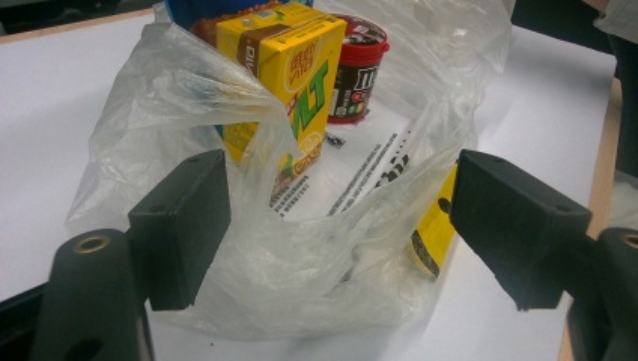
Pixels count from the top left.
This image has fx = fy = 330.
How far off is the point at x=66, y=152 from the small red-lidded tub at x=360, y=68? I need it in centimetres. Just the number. 22.5
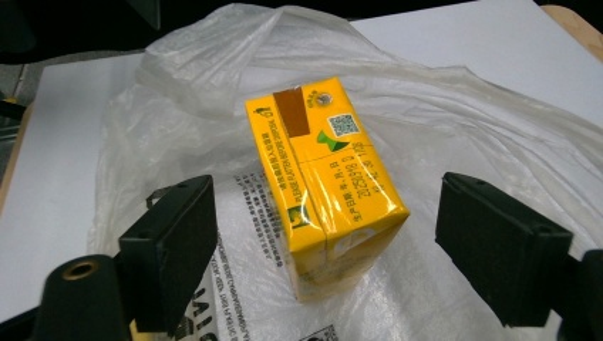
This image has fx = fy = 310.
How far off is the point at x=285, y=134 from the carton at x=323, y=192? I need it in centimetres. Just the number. 2.7
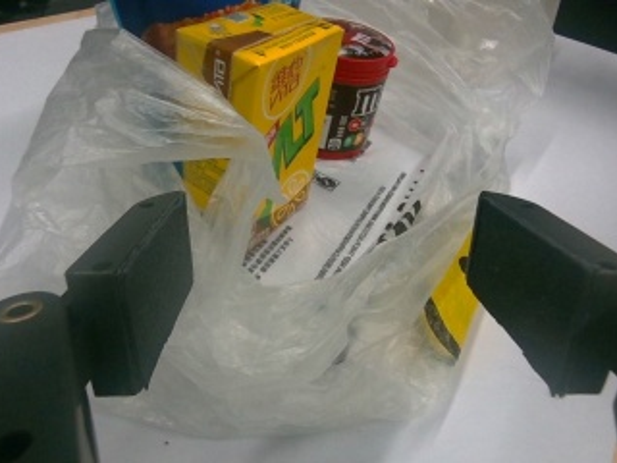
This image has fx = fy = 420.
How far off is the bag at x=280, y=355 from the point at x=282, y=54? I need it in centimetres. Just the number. 11.1
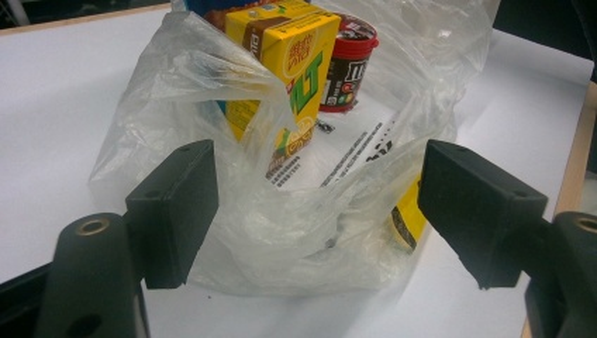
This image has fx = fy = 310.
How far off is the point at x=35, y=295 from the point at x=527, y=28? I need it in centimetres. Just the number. 74.6
